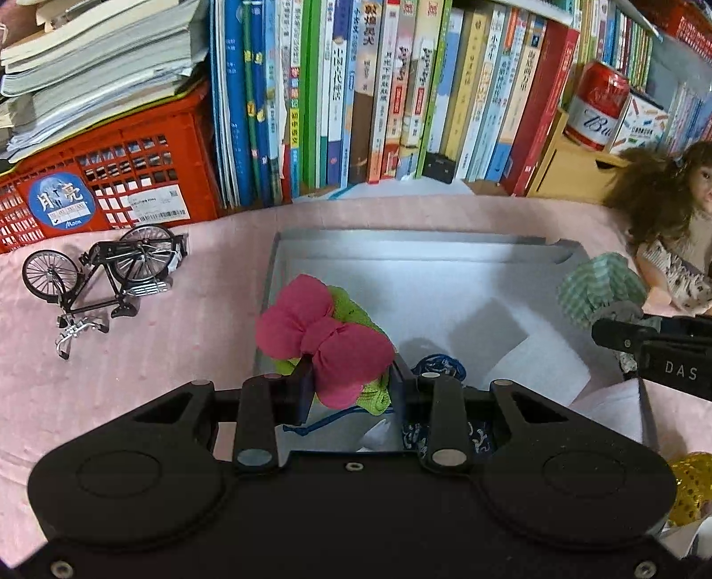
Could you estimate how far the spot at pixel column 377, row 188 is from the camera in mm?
368
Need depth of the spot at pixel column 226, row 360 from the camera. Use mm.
223
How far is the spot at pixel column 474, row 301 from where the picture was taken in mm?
266
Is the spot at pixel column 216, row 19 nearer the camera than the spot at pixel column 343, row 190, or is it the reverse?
spot at pixel column 216, row 19
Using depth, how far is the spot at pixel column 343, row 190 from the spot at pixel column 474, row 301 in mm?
189
